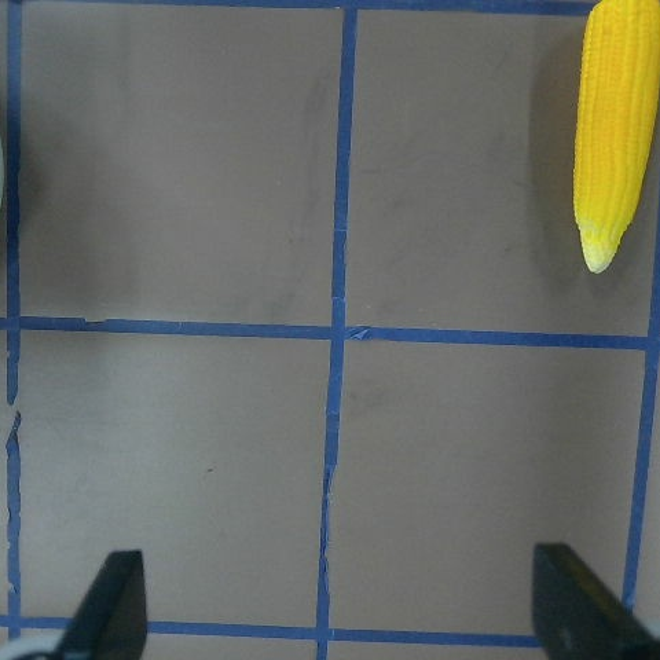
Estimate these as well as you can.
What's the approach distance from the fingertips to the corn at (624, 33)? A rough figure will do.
11 in
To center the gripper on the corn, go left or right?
right
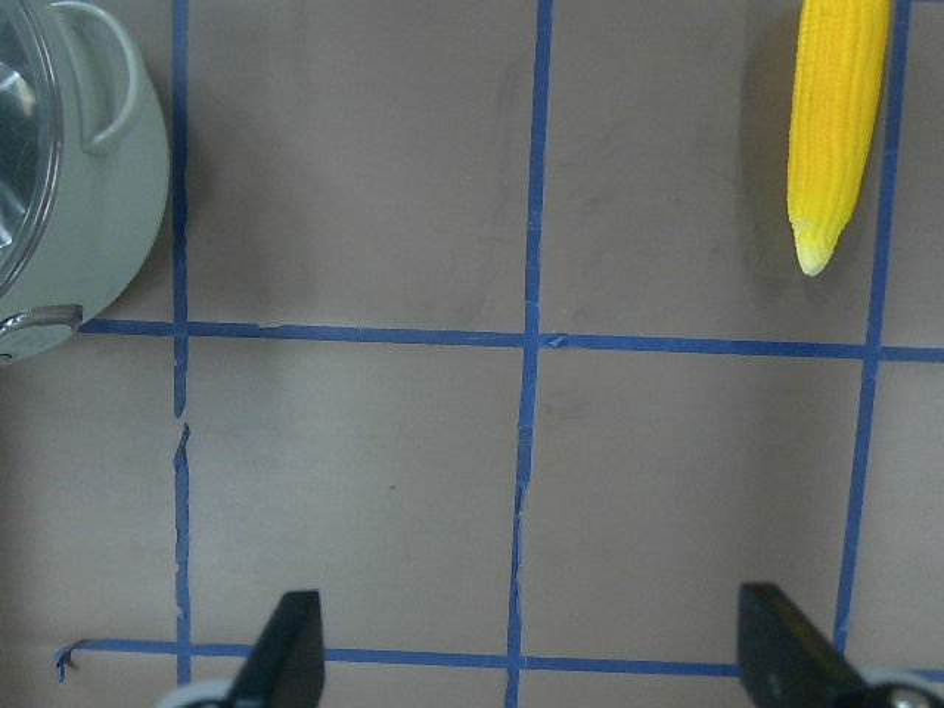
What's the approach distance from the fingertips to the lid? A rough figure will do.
7 in
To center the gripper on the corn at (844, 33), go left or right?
right
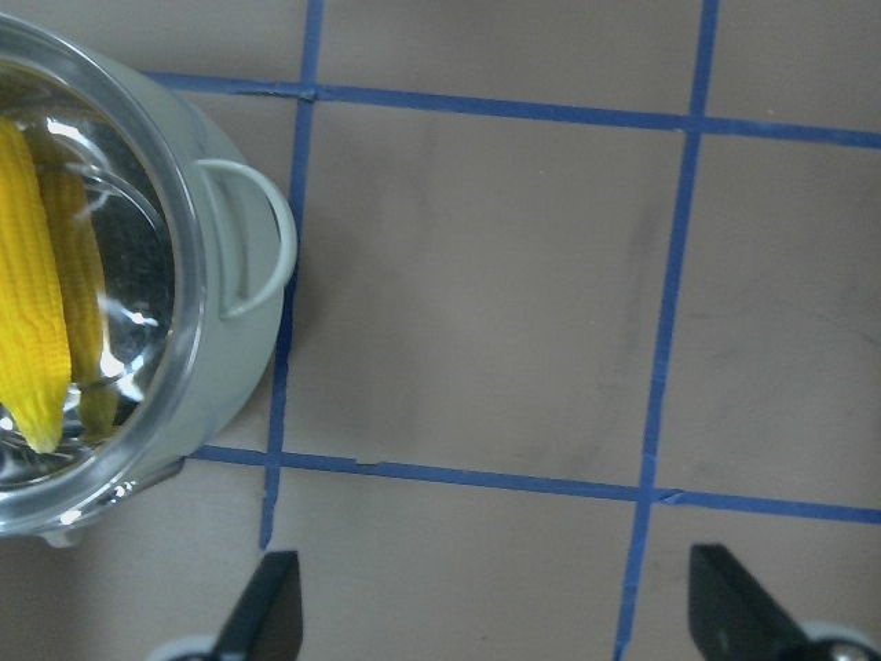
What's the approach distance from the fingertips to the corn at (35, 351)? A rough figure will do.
7 in
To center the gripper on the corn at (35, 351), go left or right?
left
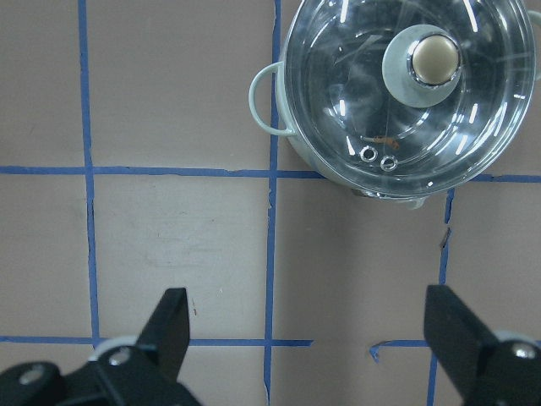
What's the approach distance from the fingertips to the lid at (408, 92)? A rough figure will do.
8 in
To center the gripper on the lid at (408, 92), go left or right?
right
